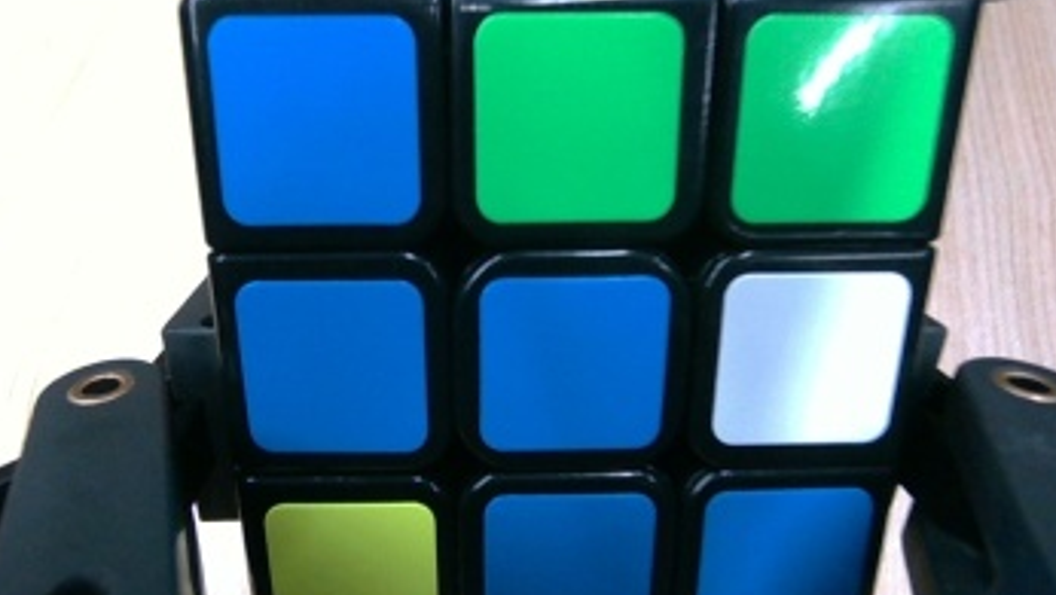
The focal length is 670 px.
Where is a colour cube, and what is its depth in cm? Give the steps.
Location: (575, 190)
Edge pixels: (214, 312), (922, 305)
Size in the image = √((922 − 214)² + (312 − 305)²) = 708 px
Physical size ≈ 7.2 cm
Distance = focal length × physical size ÷ size in the image = 670 × 7.2 ÷ 708 = 6.8 cm
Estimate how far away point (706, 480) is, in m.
0.070
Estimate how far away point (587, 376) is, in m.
0.068
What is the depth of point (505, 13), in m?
0.059
